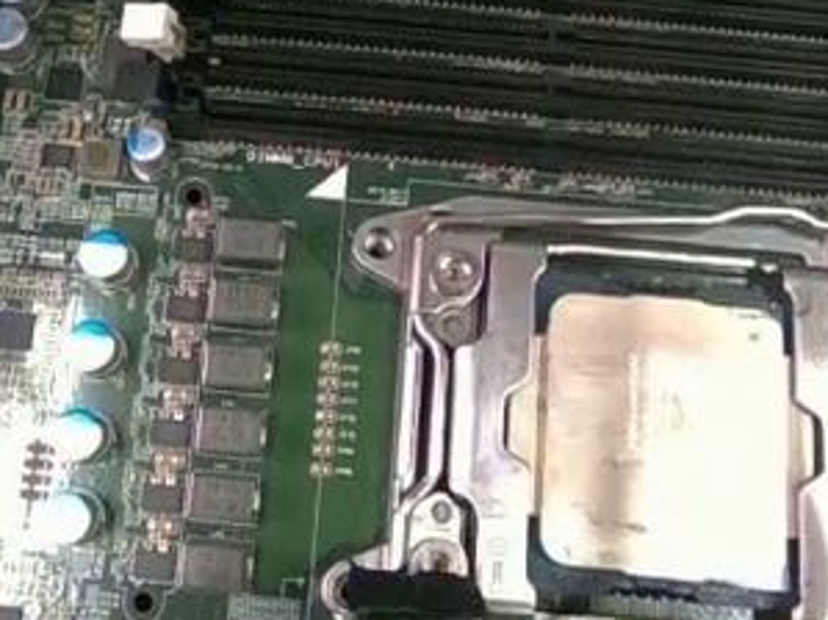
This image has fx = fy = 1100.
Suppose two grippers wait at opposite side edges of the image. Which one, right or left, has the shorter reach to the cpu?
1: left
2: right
2
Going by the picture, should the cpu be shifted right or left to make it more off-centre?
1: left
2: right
2
